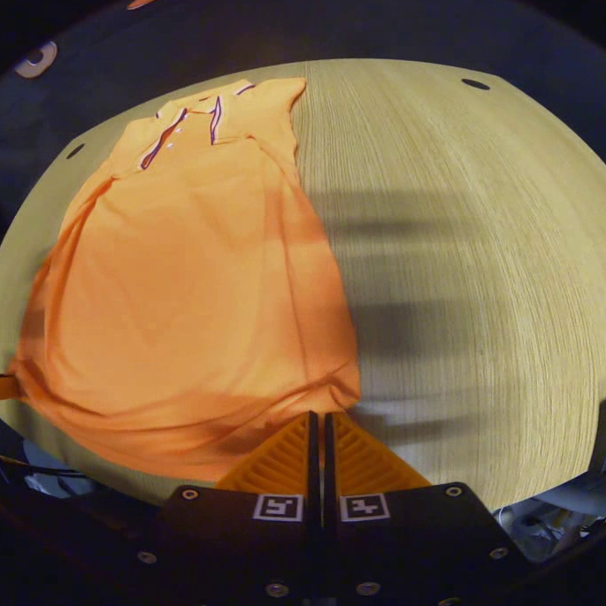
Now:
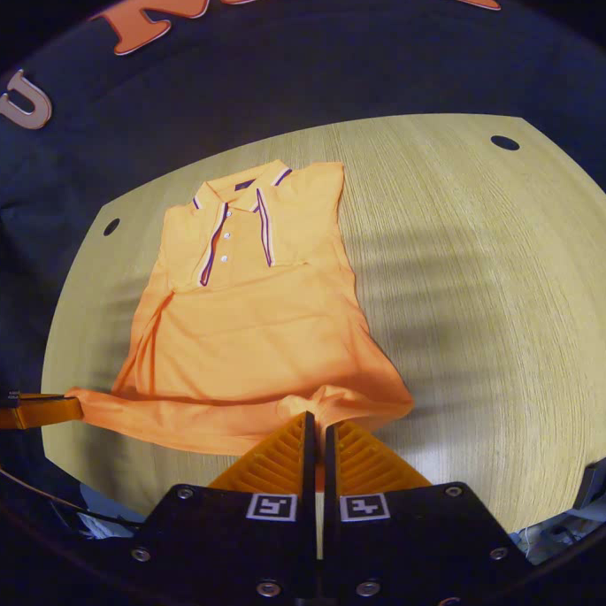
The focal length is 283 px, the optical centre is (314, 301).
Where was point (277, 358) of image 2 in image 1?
[195, 216]
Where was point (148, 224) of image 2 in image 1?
[109, 141]
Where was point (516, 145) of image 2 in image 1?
[488, 87]
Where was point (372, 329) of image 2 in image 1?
[309, 188]
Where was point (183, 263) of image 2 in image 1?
[129, 155]
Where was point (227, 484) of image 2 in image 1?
on the gripper
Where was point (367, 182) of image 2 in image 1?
[328, 93]
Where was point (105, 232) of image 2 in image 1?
[69, 156]
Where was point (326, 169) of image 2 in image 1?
[288, 81]
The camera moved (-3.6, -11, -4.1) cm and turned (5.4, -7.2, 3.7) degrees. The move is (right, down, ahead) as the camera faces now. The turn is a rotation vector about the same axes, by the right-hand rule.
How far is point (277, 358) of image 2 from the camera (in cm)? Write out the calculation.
In image 1: (195, 216)
Lens distortion: too large to triangulate
Depth ~ 25.5 cm
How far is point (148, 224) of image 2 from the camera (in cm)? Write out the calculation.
In image 1: (109, 141)
Lens distortion: too large to triangulate
Depth ~ 44.7 cm
